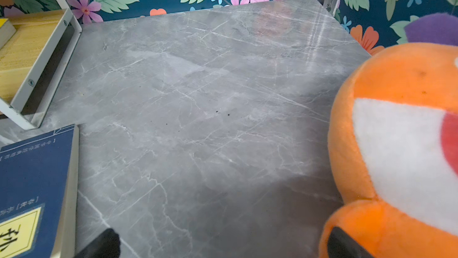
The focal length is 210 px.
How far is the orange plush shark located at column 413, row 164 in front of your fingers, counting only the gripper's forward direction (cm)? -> 2 cm or so.
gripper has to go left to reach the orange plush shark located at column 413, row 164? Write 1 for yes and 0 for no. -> 0
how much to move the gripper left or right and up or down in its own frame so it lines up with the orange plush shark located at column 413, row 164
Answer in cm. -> Go 9 cm to the right and 2 cm up.
